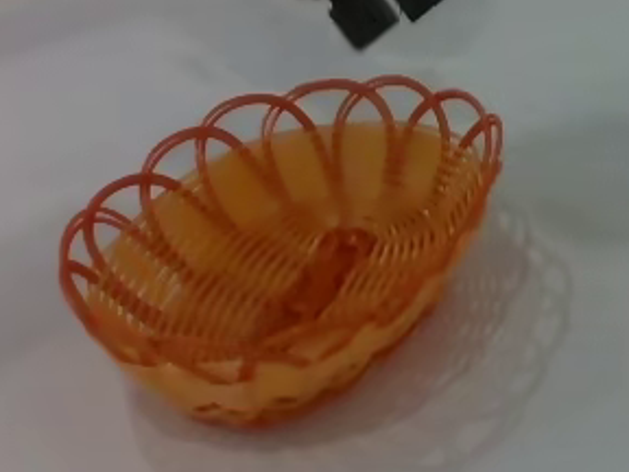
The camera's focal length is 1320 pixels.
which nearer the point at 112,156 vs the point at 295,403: the point at 295,403
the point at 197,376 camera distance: 14 in
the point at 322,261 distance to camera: 18 in
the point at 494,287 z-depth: 18 in
